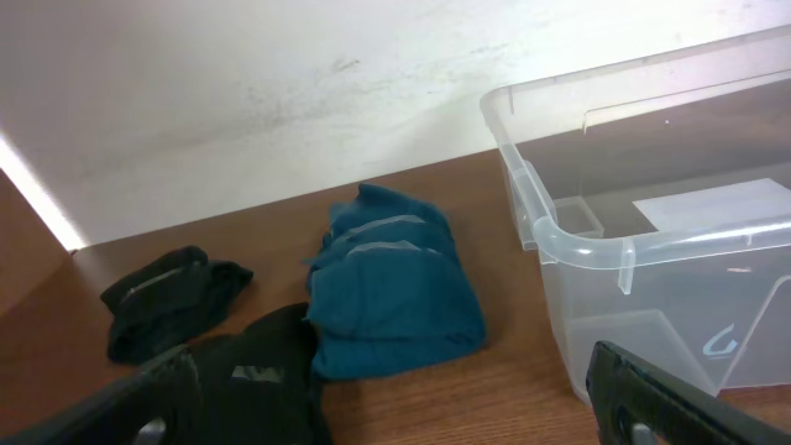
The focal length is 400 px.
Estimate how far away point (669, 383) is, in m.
0.071
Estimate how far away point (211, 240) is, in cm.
58.5
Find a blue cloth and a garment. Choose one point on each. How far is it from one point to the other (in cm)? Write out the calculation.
Blue cloth: at (393, 313), depth ~ 27.6 cm
Garment: at (168, 302), depth ~ 38.9 cm
Gap across the image ~ 22.1 cm
Depth gap = 38.9 - 27.6 = 11.3 cm
Straight-line distance = sqrt(gap across the image**2 + depth gap**2) = sqrt(22.1**2 + 11.3**2) = 24.8 cm
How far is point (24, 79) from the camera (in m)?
0.552
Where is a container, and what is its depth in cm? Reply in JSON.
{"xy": [644, 141], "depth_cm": 40.4}
